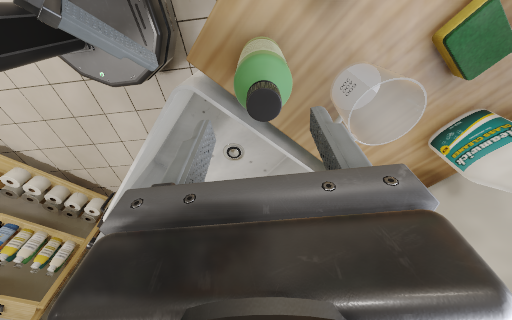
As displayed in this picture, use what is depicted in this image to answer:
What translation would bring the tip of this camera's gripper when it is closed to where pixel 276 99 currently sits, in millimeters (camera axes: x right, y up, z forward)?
(15, 27, 23)

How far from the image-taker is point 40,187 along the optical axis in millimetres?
1481

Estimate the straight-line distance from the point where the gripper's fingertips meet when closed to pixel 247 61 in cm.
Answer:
9.0

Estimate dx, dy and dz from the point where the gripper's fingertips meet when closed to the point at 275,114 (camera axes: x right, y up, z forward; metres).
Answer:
(0.015, 0.015, 0.032)

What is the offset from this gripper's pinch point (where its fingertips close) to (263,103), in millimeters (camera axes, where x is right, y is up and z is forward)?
(3, 24, 26)

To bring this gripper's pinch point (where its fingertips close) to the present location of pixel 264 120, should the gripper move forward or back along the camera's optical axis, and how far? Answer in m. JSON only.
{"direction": "forward", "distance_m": 0.036}

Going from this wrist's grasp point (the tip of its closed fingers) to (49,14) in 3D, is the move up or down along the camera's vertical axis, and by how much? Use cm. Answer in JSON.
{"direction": "up", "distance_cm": 7.6}

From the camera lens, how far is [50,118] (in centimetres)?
135.4

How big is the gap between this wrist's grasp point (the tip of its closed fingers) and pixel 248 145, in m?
0.66

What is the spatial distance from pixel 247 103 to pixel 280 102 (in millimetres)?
30

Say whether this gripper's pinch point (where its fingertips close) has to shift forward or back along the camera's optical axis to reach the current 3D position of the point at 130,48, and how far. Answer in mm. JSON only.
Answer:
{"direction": "forward", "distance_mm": 26}

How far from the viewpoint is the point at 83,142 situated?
147.2 cm

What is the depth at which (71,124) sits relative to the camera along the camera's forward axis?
1.38m

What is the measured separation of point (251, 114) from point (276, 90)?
0.104ft

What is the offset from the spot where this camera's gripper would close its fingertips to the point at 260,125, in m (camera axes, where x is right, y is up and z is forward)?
(0.006, 0.050, 0.296)

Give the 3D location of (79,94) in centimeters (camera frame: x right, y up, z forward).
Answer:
(-109.3, 40.6, 125.1)

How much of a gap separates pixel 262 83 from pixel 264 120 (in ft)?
0.11

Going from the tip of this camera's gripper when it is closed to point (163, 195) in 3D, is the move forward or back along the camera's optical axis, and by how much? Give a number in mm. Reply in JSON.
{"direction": "back", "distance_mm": 83}

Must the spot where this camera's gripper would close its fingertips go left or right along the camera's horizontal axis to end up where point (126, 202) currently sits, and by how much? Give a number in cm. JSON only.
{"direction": "left", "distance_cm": 5.4}

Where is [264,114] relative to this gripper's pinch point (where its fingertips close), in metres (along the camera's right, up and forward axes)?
(0.004, 0.015, 0.033)
